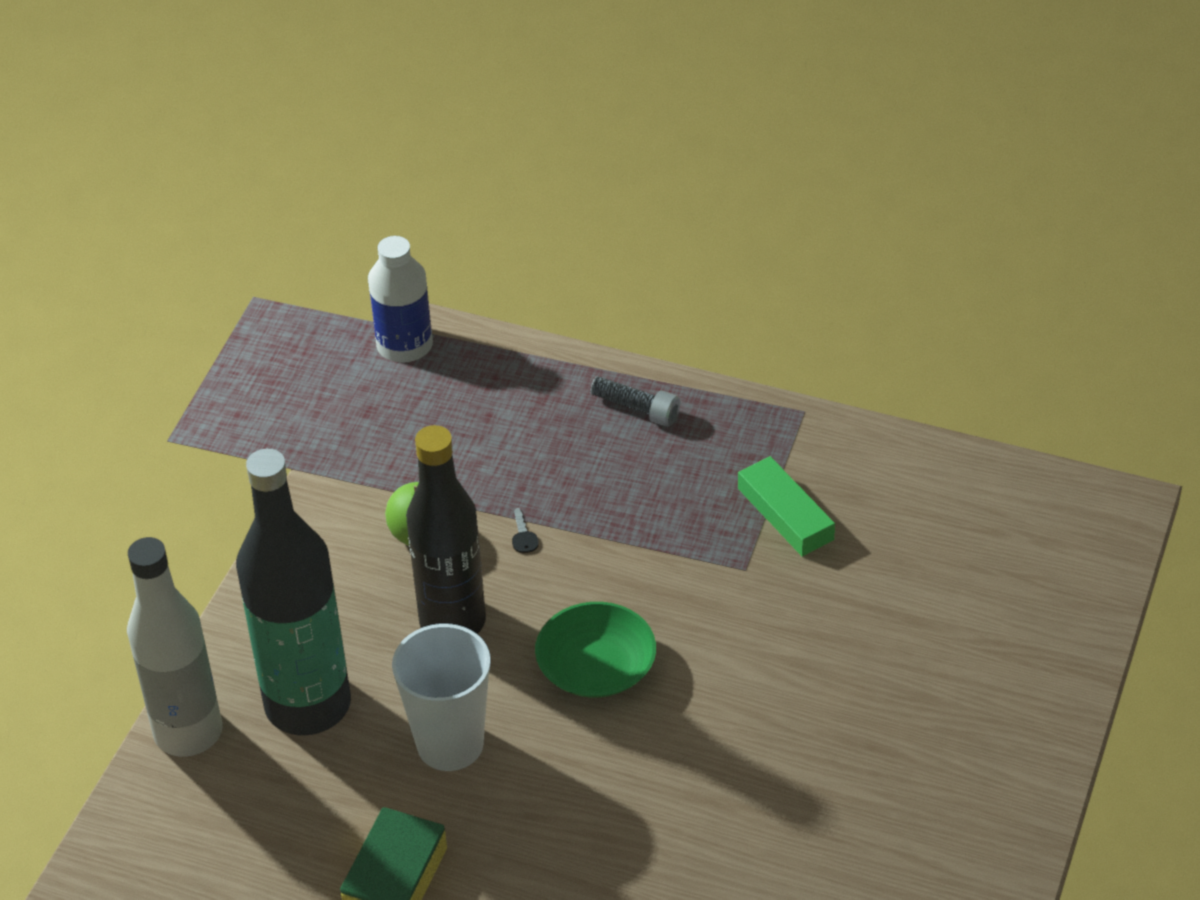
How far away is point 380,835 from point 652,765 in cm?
24.2

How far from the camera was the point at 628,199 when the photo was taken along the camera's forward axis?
4.13m

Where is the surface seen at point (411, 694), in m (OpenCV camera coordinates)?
(-0.153, 0.199, 2.119)

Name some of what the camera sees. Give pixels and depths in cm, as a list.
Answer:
- bowl (595,649): 228.4 cm

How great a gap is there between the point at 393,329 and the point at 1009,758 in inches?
28.84

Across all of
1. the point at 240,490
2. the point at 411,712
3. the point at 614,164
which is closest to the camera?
the point at 411,712

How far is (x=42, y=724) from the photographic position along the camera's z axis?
135.41 inches

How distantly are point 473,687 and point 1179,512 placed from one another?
1776 millimetres

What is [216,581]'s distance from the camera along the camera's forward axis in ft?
11.82

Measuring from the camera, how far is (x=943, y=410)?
3791 mm

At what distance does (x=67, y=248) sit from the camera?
160.90 inches

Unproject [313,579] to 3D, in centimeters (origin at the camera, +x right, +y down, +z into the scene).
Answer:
(-23.1, 10.5, 210.5)

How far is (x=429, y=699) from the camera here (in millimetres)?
2115

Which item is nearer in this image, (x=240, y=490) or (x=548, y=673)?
(x=548, y=673)

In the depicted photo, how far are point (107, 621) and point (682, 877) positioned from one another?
1619mm

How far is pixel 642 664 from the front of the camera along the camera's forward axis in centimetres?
225.9

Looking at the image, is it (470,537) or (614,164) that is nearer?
(470,537)

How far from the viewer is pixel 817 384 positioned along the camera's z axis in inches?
150.97
